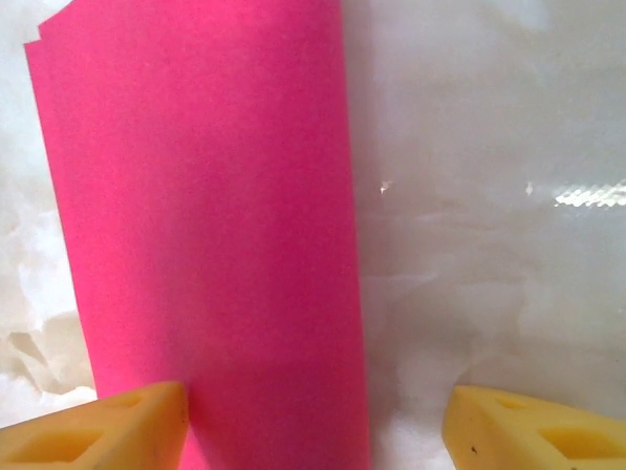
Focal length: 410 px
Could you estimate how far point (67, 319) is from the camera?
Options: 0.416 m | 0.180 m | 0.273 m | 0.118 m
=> 0.118 m
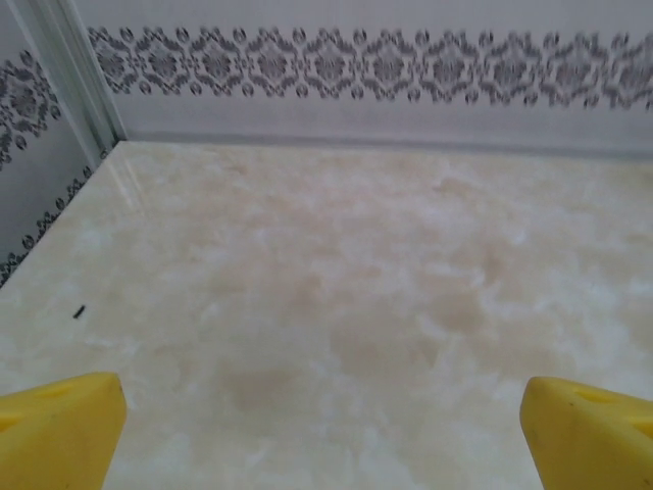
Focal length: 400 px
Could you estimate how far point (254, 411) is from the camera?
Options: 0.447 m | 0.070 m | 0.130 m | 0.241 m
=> 0.241 m
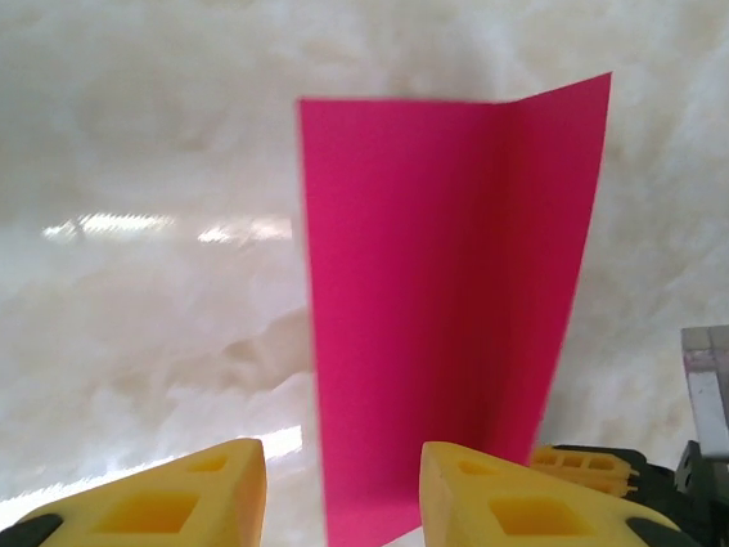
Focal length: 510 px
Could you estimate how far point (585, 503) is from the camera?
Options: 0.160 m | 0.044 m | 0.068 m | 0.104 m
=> 0.068 m
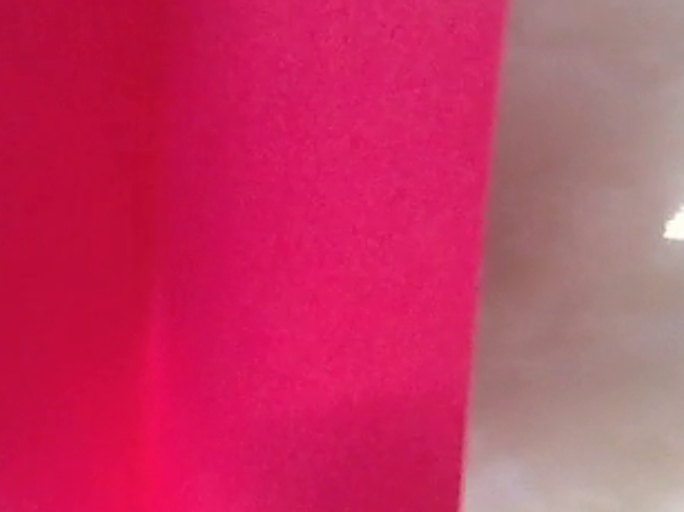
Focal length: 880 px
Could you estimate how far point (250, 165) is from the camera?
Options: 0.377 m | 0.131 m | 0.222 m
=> 0.131 m
